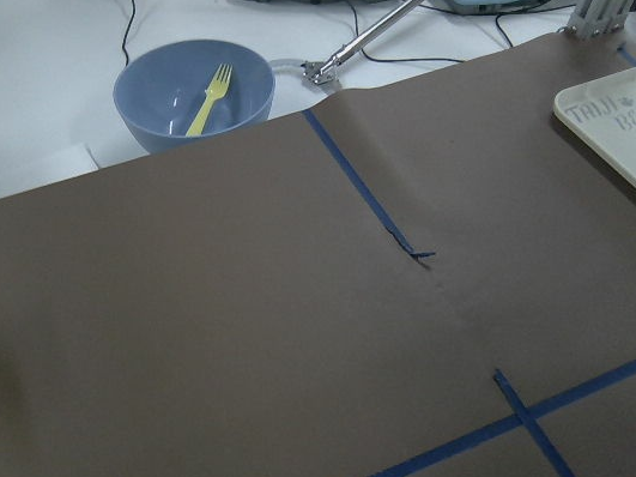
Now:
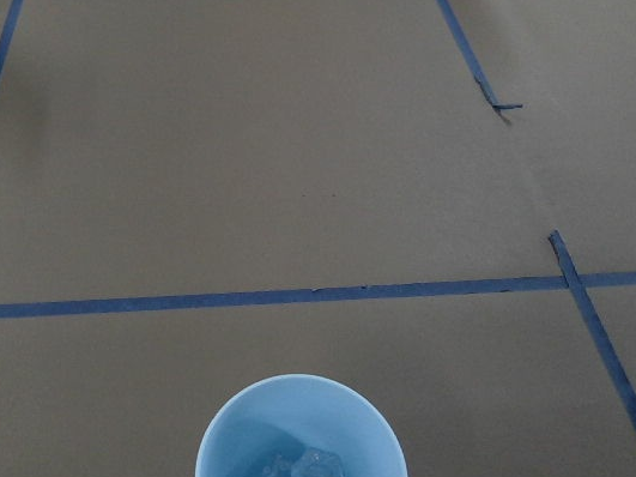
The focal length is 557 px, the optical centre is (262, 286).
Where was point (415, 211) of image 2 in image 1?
[379, 386]
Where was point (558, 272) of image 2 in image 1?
[510, 411]
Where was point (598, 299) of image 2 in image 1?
[548, 427]
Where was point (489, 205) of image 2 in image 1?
[437, 359]
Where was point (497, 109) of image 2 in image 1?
[415, 257]
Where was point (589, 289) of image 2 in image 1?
[539, 419]
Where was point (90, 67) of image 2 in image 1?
[43, 315]
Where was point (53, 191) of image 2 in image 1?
[55, 468]
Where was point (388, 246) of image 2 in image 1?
[368, 430]
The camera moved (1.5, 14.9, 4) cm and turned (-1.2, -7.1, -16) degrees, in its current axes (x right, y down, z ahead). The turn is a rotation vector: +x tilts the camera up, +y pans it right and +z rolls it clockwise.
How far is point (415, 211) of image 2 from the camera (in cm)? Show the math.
Match in image 1: (379, 386)
Lens distortion: small
Corrected for the turn = (379, 386) rotated by (1.2, 7.1, 16) degrees = (420, 416)
Shift in y = 416 - 211 = 205 px
Pixels from centre = 416 - 286 = 130 px
Depth = (focal length * move down - pixels from centre * move ahead) / shift = (557 * 14.9 - 130 * 4) / 205 = (8299.3 - 520) / 205 = 7779.3 / 205 = 37.9 cm
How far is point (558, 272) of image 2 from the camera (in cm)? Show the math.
Match in image 1: (510, 411)
Lens distortion: small
Corrected for the turn = (510, 411) rotated by (1.2, 7.1, 16) degrees = (549, 483)
Shift in y = 483 - 272 = 211 px
Pixels from centre = 483 - 286 = 197 px
Depth = (focal length * move down - pixels from centre * move ahead) / shift = (557 * 14.9 - 197 * 4) / 211 = (8299.3 - 788) / 211 = 7511.3 / 211 = 35.6 cm
